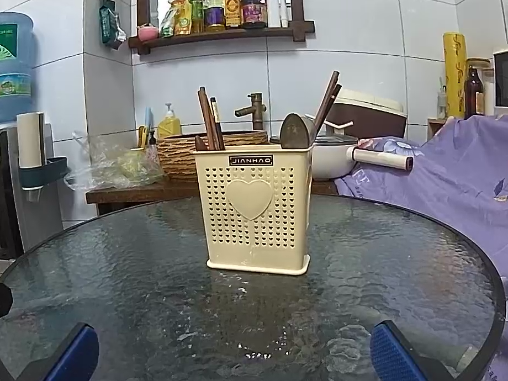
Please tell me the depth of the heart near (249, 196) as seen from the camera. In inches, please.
16.0 inches
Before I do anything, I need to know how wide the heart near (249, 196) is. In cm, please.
5.2 centimetres
